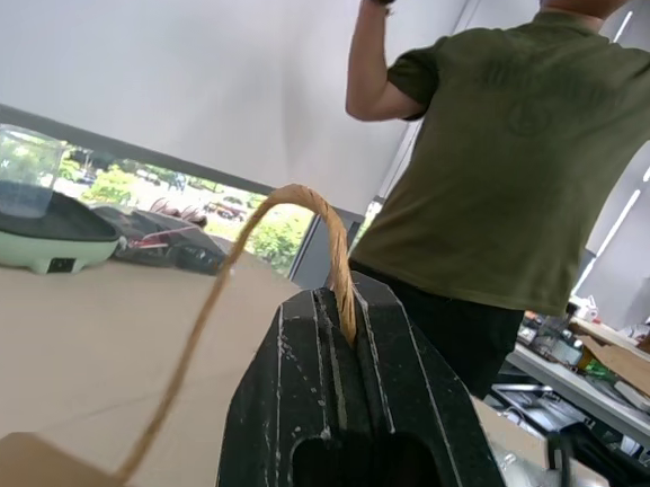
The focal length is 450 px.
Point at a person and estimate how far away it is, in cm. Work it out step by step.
Location: (515, 179)
Opposite edges: (497, 28), (497, 372)
Size in pixels = 372 - 28 = 344 px
Actual size ≈ 70.9 cm
Depth = focal length * actual size / size in pixels = 450 * 70.9 / 344 = 92.7 cm
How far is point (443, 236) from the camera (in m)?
0.920
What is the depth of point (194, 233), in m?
0.695
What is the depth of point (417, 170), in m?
0.960
